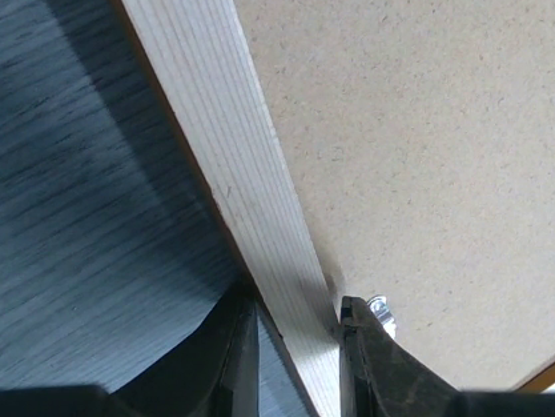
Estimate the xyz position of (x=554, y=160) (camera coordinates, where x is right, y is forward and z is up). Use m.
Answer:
(0.082, 0.166, 0.014)

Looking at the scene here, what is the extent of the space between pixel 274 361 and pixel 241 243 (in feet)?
0.220

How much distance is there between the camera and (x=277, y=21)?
4.12 inches

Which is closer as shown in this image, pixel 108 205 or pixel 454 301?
pixel 108 205

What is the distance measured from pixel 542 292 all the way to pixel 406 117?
12.0 centimetres

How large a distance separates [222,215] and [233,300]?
0.079ft

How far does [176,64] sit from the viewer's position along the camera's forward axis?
0.096 m

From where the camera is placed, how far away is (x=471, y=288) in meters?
0.185

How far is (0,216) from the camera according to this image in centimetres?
10.9

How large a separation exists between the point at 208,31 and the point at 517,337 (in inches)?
7.32

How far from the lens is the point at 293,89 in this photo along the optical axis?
0.373ft

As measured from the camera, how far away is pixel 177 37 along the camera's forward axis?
0.308 feet

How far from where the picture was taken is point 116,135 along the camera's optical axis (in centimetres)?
11.0

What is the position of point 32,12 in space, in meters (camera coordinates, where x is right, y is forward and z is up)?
(-0.038, 0.092, 0.030)

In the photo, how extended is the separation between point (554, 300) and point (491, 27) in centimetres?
13.7

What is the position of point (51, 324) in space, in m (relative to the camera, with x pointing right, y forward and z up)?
(-0.049, 0.128, -0.025)

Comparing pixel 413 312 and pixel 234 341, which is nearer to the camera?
pixel 234 341

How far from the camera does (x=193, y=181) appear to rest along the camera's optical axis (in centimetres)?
12.4

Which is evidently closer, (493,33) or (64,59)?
(64,59)

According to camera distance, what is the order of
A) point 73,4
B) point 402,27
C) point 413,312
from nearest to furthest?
point 73,4 → point 402,27 → point 413,312

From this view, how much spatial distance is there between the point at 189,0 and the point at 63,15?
0.067ft

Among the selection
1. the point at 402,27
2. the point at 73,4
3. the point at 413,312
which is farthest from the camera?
the point at 413,312

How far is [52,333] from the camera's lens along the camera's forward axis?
0.130 metres
